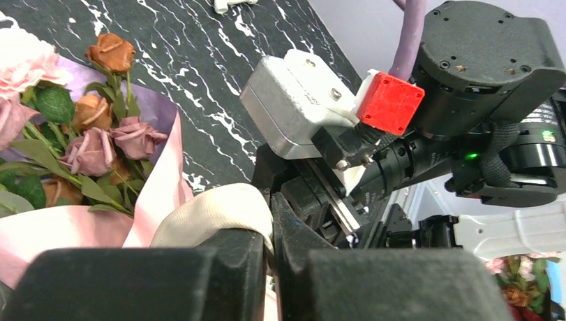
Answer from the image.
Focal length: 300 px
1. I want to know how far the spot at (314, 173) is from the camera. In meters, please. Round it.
0.17 m
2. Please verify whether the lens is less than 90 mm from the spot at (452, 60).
no
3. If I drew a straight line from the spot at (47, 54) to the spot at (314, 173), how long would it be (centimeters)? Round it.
26 cm
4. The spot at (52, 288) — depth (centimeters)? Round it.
3 cm
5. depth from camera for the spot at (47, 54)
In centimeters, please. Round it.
26 cm
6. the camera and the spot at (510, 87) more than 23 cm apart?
no
